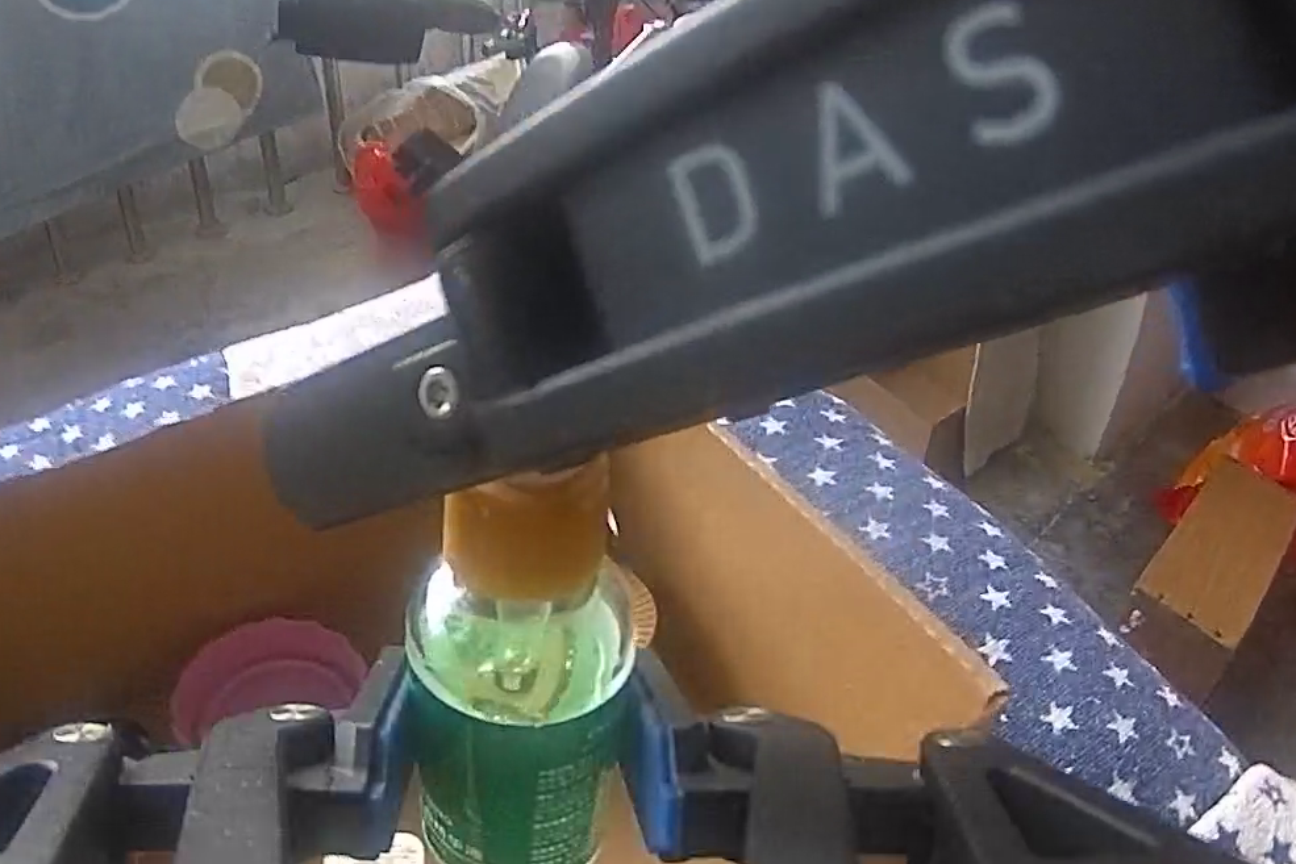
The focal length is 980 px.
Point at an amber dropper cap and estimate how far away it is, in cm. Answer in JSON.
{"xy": [524, 551], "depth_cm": 10.5}
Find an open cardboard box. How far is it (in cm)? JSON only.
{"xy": [48, 597], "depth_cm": 31.9}
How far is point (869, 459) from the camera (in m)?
0.449
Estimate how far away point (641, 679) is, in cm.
12.6
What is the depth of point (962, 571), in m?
0.386
